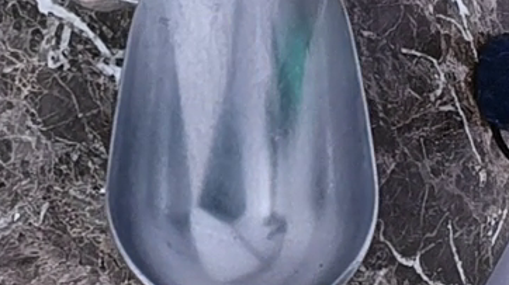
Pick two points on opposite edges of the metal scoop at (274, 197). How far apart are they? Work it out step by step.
Real size ≈ 5.5 cm
Endpoints: (107, 197), (376, 197)
Size in the image = 376 − 107 = 269 px
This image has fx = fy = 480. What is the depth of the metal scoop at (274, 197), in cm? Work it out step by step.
Depth = focal length × real size / size in the image = 480 × 5.5 / 269 = 9.8 cm
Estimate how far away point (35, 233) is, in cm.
21.0
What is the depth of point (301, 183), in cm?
9.6
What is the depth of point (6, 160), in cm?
20.1
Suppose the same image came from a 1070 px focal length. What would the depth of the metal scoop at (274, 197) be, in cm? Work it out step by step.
Depth = focal length × real size / size in the image = 1070 × 5.5 / 269 = 21.9 cm
